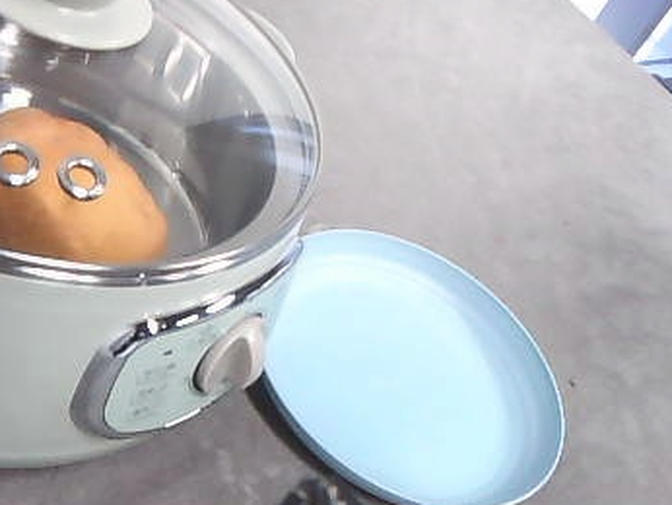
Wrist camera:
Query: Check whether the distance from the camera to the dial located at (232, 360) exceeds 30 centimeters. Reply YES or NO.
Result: YES
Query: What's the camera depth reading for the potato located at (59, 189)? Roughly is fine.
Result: 36 centimeters
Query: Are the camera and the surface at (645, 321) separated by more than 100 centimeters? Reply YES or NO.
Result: NO
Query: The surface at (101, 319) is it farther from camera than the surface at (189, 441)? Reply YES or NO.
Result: NO
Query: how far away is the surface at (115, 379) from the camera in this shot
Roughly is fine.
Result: 32 centimeters
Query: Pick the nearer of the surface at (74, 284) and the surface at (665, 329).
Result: The surface at (74, 284)
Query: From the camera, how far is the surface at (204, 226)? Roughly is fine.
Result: 46 centimeters
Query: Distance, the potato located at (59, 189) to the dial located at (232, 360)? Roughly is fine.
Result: 10 centimeters
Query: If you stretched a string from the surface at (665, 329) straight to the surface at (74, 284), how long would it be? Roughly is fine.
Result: 52 centimeters
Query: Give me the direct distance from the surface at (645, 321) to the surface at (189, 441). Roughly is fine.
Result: 40 centimeters
